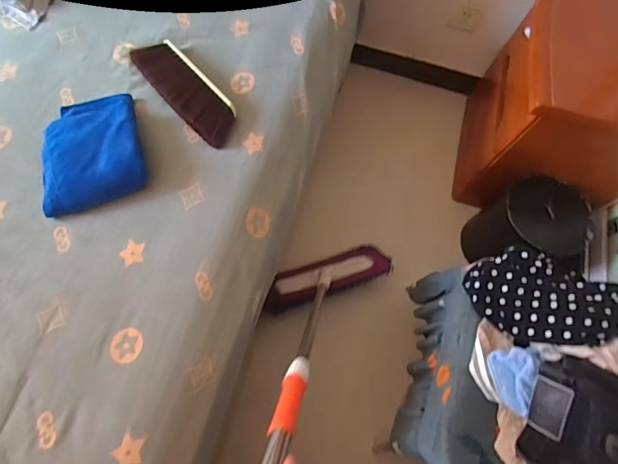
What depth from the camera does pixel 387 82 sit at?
1.58 m

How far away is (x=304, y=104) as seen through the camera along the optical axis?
89.2 cm

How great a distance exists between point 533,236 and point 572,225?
118 millimetres

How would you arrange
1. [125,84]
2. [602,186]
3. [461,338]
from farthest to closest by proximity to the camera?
[602,186]
[125,84]
[461,338]

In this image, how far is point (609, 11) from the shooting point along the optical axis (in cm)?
108.8

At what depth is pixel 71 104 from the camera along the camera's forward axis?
0.84 metres

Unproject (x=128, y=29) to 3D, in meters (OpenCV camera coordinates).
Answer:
(-0.436, -0.488, 0.935)

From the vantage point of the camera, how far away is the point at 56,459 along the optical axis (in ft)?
1.92

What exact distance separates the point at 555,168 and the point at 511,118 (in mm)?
277

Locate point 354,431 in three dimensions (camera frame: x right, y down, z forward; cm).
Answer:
(12.3, 55.9, 113.1)

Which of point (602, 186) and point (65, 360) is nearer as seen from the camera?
point (65, 360)

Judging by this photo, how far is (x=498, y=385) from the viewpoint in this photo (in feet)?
2.37

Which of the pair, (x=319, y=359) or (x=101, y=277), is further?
(x=319, y=359)

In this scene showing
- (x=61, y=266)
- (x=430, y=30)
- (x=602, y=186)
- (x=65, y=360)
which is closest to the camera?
(x=65, y=360)

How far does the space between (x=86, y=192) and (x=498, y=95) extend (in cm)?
114.5

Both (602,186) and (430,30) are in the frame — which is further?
(430,30)

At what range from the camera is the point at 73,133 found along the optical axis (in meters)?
0.77

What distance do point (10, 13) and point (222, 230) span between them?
30.53 inches

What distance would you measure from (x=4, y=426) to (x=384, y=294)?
0.91 m

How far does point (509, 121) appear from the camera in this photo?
1095 millimetres

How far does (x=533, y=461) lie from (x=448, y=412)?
5.35 inches

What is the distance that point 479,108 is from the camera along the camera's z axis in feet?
4.37

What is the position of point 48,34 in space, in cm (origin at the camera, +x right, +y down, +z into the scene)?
(-61.9, -46.8, 90.4)
